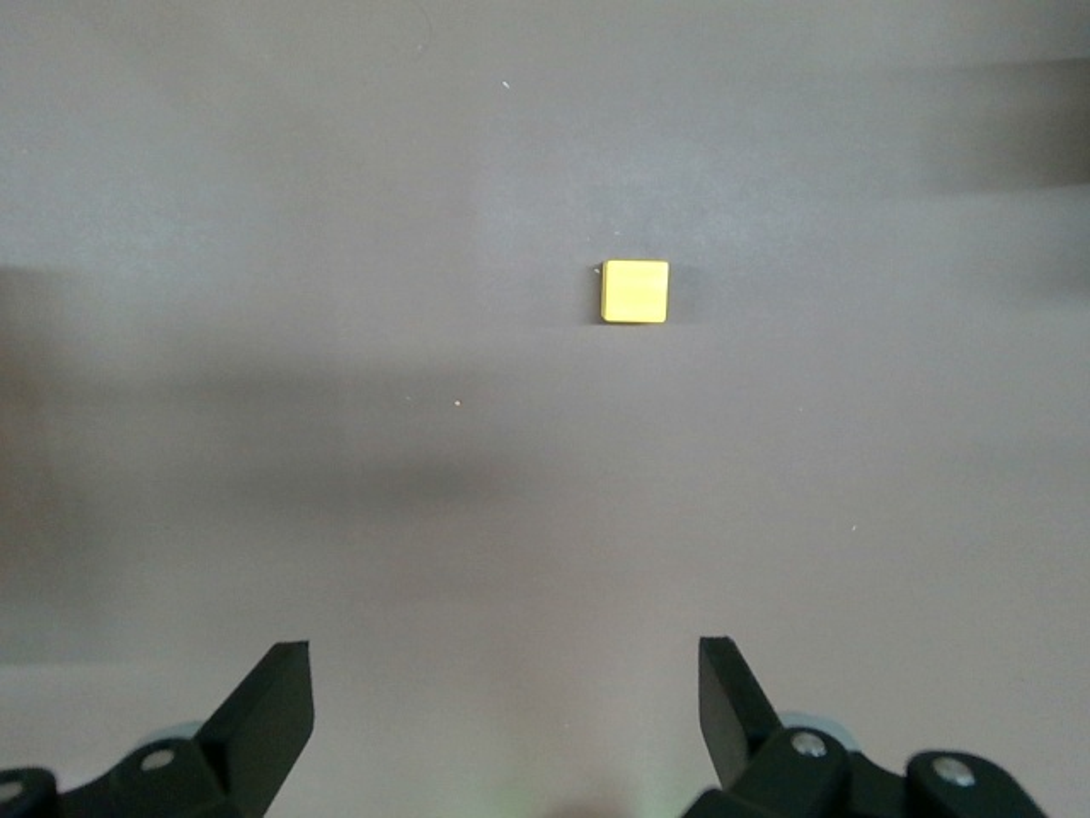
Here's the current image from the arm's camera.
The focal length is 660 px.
the yellow block @ 634,285 physical width = 5.2 cm
the yellow block @ 634,285 z distance from camera = 54.2 cm
